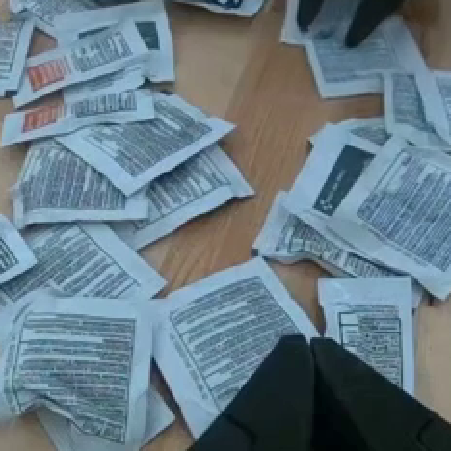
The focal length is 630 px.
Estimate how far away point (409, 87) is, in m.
0.270
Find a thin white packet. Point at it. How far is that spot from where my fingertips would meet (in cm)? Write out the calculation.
Where the fingertips would meet: at (309, 361), depth ~ 10.9 cm
Thin white packet: at (367, 303), depth ~ 20.7 cm
Forward = object depth - fingertip depth = 20.7 - 10.9 = 9.8 cm
Right of the fingertips ~ 2.9 cm
Down from the fingertips ~ -0.2 cm
Total distance = sqrt(forward**2 + right**2 + down**2) = sqrt(9.8**2 + 2.9**2 + (-0.2)**2) = 10.2 cm
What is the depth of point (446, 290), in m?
0.209
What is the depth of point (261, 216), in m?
0.232
